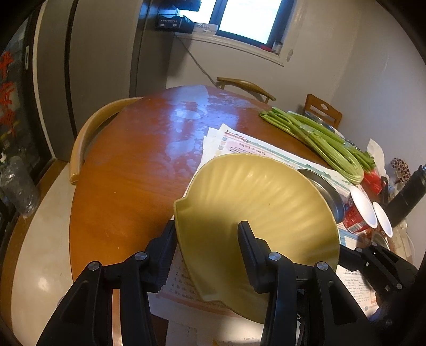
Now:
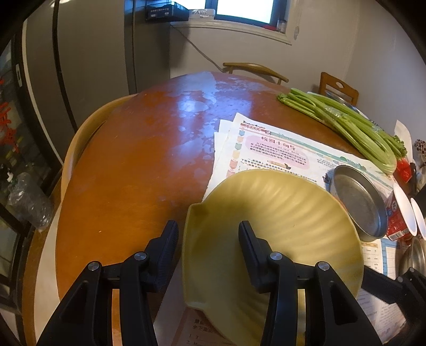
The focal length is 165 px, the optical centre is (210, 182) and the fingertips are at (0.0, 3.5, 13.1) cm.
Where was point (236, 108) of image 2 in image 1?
[223, 120]
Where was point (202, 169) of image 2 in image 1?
[193, 160]
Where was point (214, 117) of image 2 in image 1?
[205, 125]
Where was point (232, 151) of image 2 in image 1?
[216, 150]
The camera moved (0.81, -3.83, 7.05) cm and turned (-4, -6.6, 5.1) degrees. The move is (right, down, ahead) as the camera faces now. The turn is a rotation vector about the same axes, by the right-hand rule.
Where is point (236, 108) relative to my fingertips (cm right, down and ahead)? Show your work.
Match in image 1: (223, 120)
Lens distortion: small
Corrected for the turn = (223, 120) rotated by (4, 6.6, -5.1) degrees = (237, 104)
Disparity in y = 104 - 108 = -4 px, too small to triangulate
Estimated depth: about 31.6 cm
Right of the camera: about 5.5 cm
Down from the camera: about -15.3 cm
Offset = (right, down, depth) - fingertips = (5.5, -15.3, 31.6) - (0.0, 3.5, 13.1) = (5.5, -18.8, 18.5) cm
If I closed now, would that point be between the fingertips? no
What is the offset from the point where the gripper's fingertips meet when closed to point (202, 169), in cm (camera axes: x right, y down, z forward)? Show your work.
Match in image 1: (193, 160)
Lens distortion: small
Corrected for the turn = (193, 160) rotated by (4, 6.6, -5.1) degrees = (210, 149)
Disparity in y = 149 - 169 = -20 px
Pixels from centre = 149 - 182 = -33 px
Depth = (focal length * move down - pixels from centre * move ahead) / disparity = (165 * (-3.83) - (-33) * 7.05) / (-20) = (-631.95 - (-232.65)) / (-20) = -399.3 / (-20) = 20.0 cm
Right of the camera = (x - centre x) * depth / focal length = (202 - 210) * 20.0 / 165 = -1.0 cm
Down from the camera = (y - centre y) * depth / focal length = (169 - 182) * 20.0 / 165 = -1.6 cm
Offset = (right, down, depth) - fingertips = (-1.0, -1.6, 20.0) - (0.0, 3.5, 13.1) = (-1.0, -5.1, 6.9) cm
If I closed now, would that point be between the fingertips? no
